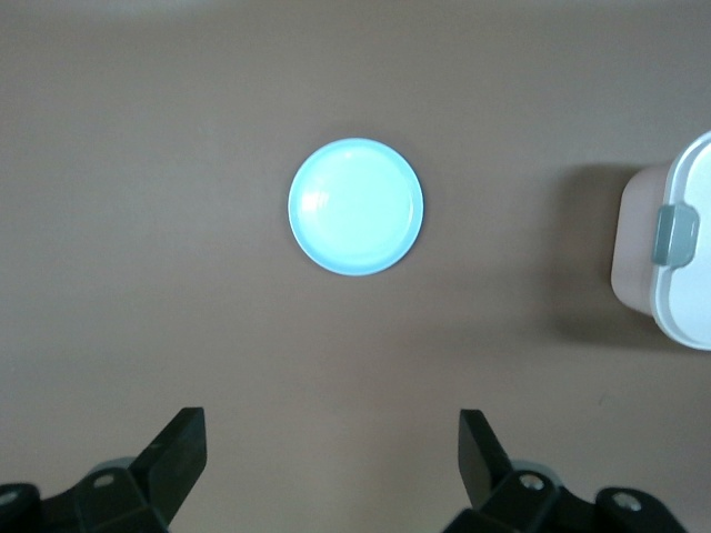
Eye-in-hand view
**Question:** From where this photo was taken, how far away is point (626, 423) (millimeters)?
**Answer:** 629 mm

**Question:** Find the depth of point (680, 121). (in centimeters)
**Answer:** 59 cm

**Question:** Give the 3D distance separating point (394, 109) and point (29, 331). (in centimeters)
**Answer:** 63 cm

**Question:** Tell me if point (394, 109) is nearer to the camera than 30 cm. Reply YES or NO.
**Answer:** NO

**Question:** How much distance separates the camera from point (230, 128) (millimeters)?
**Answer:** 605 mm

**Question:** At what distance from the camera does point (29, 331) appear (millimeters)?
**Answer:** 643 mm

